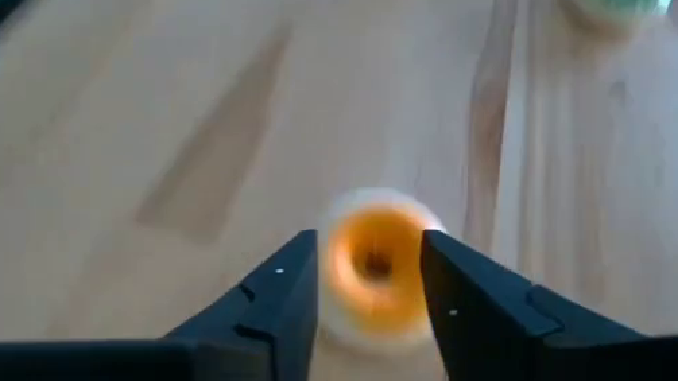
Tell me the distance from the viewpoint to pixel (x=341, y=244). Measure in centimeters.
13.0 cm.
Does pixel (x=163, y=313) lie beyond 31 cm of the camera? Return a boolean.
False
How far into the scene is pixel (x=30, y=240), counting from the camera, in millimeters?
147 mm.
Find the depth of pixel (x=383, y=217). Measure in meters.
0.130 m.
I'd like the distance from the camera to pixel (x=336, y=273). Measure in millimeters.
128 mm.
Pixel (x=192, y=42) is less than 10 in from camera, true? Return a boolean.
True
